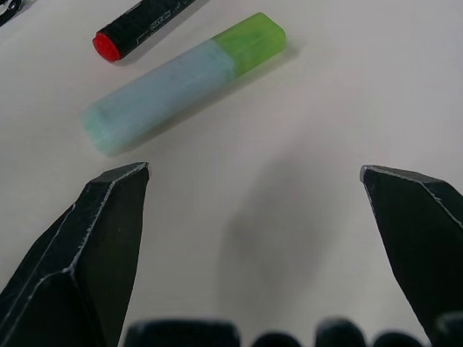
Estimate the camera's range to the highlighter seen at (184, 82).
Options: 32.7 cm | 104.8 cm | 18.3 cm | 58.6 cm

18.3 cm

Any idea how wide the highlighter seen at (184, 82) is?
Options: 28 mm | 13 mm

28 mm

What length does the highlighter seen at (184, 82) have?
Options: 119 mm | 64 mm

119 mm

